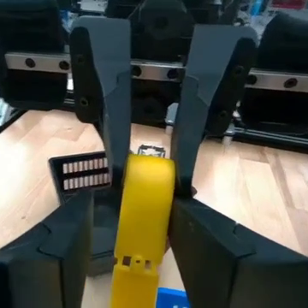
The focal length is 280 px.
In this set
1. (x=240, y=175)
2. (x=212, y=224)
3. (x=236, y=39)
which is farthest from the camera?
(x=240, y=175)

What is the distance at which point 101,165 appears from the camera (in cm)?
36.7

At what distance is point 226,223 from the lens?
79mm

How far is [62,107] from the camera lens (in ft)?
1.83

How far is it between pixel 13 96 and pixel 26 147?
31.5 cm

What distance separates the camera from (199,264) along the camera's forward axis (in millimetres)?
80

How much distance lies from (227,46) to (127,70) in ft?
0.14

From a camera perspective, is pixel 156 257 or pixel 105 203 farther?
pixel 105 203

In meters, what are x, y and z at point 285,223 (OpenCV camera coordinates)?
(0.162, 0.088, 0.383)

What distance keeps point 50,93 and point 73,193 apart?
0.723 ft

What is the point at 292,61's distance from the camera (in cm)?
14.3

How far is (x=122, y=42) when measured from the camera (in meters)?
0.12

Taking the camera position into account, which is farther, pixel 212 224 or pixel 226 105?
pixel 226 105

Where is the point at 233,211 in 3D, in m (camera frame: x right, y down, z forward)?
(0.101, 0.075, 0.388)

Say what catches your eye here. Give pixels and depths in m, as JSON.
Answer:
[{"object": "stapler", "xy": [143, 210], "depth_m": 0.097}]

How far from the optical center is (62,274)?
0.189ft

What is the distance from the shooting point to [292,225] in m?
0.38

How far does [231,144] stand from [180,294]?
368 mm
